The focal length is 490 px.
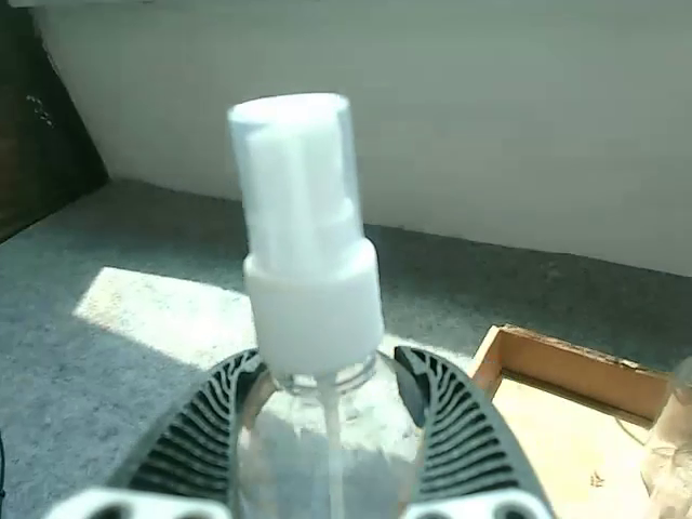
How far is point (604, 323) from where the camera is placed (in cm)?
38.0

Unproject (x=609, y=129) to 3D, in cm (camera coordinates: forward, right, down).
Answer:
(36.6, 18.8, -9.8)

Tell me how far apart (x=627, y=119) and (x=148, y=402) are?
415 mm

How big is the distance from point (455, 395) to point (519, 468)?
0.85 inches

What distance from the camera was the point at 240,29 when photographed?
1.514 ft

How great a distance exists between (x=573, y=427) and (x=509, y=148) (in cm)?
22.5

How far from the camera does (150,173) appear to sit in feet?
2.19

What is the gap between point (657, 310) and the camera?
0.38 m

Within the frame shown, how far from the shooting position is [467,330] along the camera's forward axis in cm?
39.2

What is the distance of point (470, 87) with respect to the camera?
15.53 inches

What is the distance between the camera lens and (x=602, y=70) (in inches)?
13.52

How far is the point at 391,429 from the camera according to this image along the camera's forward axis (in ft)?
0.30

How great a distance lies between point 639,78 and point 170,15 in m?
0.43

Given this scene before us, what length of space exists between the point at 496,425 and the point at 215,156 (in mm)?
558

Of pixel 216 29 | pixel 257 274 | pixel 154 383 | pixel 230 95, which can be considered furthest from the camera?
pixel 230 95

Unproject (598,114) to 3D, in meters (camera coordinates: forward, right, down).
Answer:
(0.364, 0.179, -0.108)

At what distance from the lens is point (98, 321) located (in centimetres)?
45.8

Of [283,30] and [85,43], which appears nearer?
[283,30]

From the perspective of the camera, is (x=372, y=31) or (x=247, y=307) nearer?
(x=372, y=31)

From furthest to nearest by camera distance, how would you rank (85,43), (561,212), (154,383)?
1. (85,43)
2. (561,212)
3. (154,383)

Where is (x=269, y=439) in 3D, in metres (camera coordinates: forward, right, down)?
(0.093, -0.017, 0.034)

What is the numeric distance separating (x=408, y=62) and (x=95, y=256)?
0.40m
